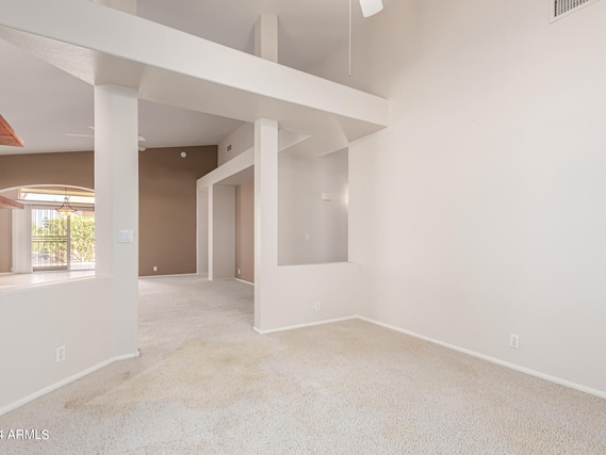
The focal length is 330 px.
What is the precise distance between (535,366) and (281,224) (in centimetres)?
440

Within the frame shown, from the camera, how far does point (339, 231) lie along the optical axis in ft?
22.3

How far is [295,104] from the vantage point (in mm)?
3519

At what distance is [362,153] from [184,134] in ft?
17.6

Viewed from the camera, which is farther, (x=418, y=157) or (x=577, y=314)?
(x=418, y=157)

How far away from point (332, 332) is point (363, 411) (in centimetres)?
174

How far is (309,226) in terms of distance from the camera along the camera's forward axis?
6465 millimetres

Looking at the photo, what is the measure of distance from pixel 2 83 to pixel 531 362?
21.2 ft

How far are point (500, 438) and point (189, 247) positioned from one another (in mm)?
8842

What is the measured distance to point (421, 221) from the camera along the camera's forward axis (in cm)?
371

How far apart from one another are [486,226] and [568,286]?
802 mm

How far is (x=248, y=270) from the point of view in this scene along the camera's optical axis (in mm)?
8015

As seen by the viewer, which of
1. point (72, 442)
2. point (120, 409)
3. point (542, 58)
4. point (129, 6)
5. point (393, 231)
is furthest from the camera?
point (393, 231)

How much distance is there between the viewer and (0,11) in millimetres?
2197

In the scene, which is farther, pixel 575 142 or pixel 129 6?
pixel 129 6

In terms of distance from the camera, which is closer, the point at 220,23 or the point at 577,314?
the point at 577,314

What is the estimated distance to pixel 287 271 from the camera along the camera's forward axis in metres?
4.05

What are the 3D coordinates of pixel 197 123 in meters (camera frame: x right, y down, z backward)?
(-2.30, -2.29, -7.42)

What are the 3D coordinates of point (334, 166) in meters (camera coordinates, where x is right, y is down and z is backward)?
(0.65, -1.22, -6.70)

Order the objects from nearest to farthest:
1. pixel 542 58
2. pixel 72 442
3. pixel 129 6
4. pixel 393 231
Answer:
pixel 72 442
pixel 542 58
pixel 129 6
pixel 393 231

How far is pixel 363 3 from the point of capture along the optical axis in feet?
7.58

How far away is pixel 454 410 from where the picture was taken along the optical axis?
7.03ft

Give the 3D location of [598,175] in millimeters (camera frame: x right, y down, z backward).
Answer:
(2133, -377, -2337)
